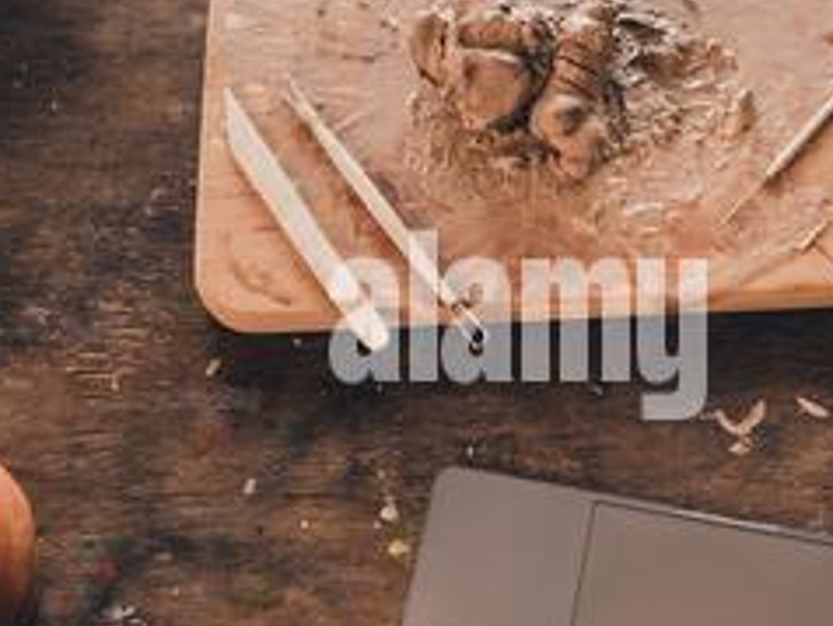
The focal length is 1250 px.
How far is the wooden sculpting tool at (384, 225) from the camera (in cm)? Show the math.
Edge pixels: (285, 86), (485, 345)
Actual size across the view ≈ 25.1 cm
Size in pixels = √((485 - 285)² + (345 - 86)²) = 327 px
Depth = focal length × actual size / size in pixels = 1250 × 25.1 / 327 = 95.9 cm
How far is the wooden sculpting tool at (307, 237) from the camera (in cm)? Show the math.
Edge pixels: (222, 103), (384, 349)
Actual size across the view ≈ 22.6 cm
Size in pixels = √((384 - 222)² + (349 - 103)²) = 295 px
Depth = focal length × actual size / size in pixels = 1250 × 22.6 / 295 = 95.8 cm
